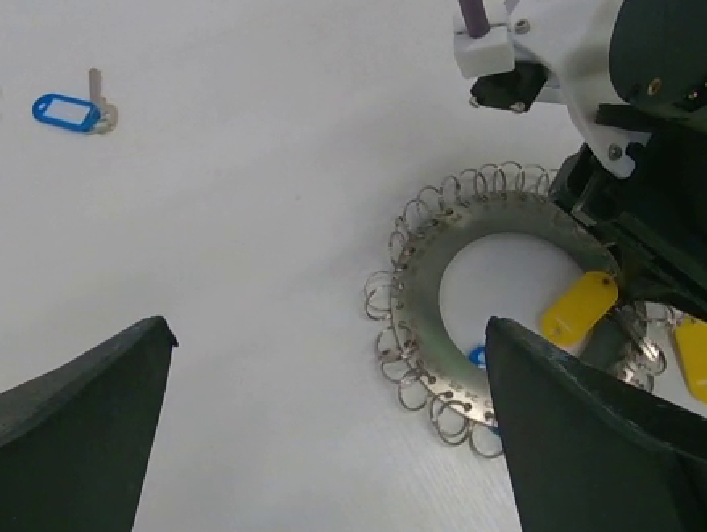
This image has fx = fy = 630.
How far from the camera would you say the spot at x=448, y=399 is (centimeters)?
33.4 centimetres.
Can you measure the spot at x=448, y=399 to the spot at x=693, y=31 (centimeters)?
22.3 centimetres.
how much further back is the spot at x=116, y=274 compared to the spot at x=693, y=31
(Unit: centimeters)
21.1 centimetres.
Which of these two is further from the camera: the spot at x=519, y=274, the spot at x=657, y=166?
The spot at x=519, y=274.
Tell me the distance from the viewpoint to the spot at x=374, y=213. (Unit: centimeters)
37.7 centimetres.
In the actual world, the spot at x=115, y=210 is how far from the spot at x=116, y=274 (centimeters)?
4.3 centimetres.
